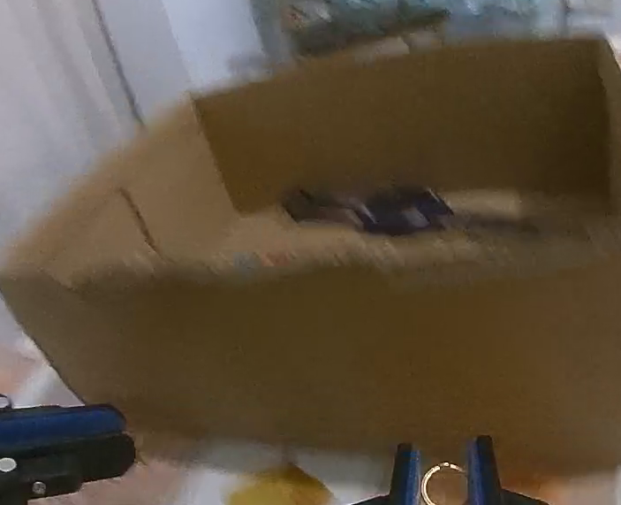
### Locate an open cardboard box with one point. Not visible? Then just say "skip".
(x=358, y=345)

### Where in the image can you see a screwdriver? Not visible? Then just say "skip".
skip

### Does the spot at (x=244, y=323) sit beyond the 10 centimetres mark from the camera? Write 1 for yes and 0 for no.
1

